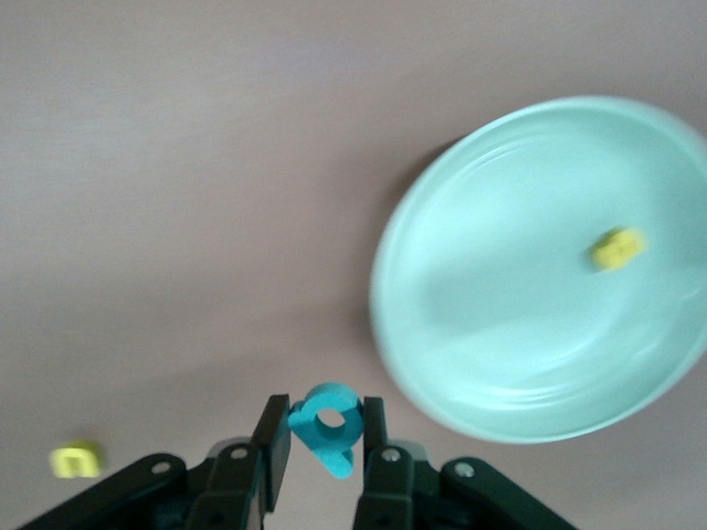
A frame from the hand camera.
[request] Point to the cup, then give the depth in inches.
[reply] I don't see any cup in this image.
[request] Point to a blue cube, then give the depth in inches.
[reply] I don't see any blue cube in this image.
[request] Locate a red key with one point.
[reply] There isn't a red key in this view.
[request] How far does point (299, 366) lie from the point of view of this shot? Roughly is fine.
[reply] 11 inches
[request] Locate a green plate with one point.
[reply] (497, 332)
